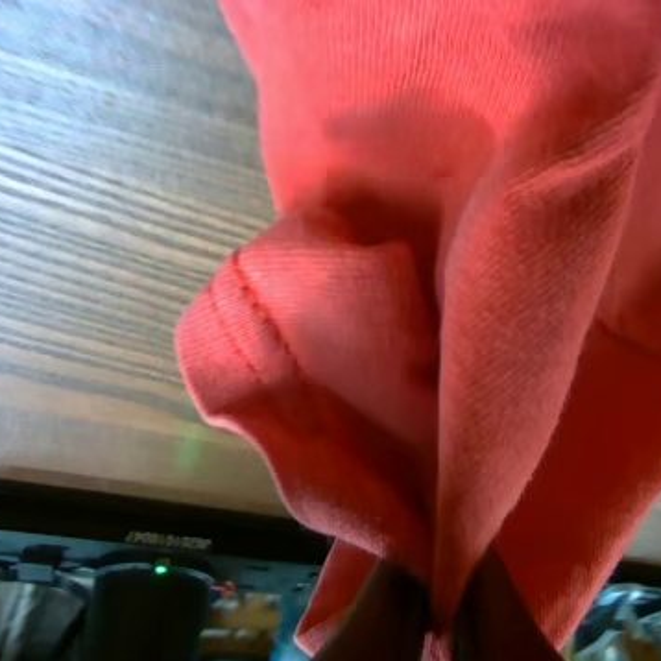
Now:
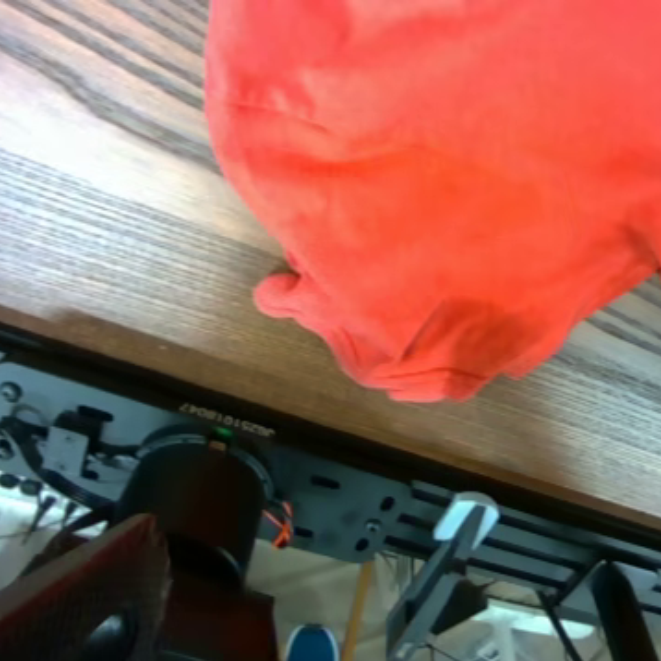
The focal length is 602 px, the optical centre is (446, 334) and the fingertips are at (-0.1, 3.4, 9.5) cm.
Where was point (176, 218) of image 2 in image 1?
[91, 420]
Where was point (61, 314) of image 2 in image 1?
[5, 468]
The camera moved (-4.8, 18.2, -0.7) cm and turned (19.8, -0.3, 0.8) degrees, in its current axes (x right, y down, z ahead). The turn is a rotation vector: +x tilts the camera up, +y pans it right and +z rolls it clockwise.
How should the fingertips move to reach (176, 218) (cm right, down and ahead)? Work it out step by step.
Same point in image 1: (91, 420)
Lens distortion: small
Corrected for the turn = (91, 420) rotated by (-19.8, 0.3, -0.8) degrees = (55, 658)
Shift in y = 658 - 218 = 440 px
Pixels from centre = 658 - 334 = 324 px
Depth = (focal length · move down - pixels from centre · move ahead) / shift = (602 · 18.2 - 324 · (-0.7)) / 440 = (10956.4 - (-226.8)) / 440 = 11183.2 / 440 = 25.4 cm
Right of the camera = (x - centre x) · depth / focal length = (176 - 446) · 25.4 / 602 = -11.4 cm
Down from the camera = (y - centre y) · depth / focal length = (218 - 334) · 25.4 / 602 = -4.9 cm
From the fingertips = (right, down, depth) - fingertips = (-11.4, -4.9, 25.4) - (-0.1, 3.4, 9.5) = (-11.3, -8.3, 15.9) cm
Between the fingers? no
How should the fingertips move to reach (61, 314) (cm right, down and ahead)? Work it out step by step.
Same point in image 1: (5, 468)
Lens distortion: small
Corrected for the turn = (5, 468) rotated by (-19.8, 0.3, -0.8) degrees = (-55, 722)
Shift in y = 722 - 314 = 408 px
Pixels from centre = 722 - 334 = 388 px
Depth = (focal length · move down - pixels from centre · move ahead) / shift = (602 · 18.2 - 388 · (-0.7)) / 408 = (10956.4 - (-271.6)) / 408 = 11228 / 408 = 27.5 cm
Right of the camera ≈ -17.8 cm
Down from the camera ≈ -0.9 cm
From the fingertips = (right, down, depth) - fingertips = (-17.8, -0.9, 27.5) - (-0.1, 3.4, 9.5) = (-17.7, -4.3, 18.0) cm
Between the fingers? no
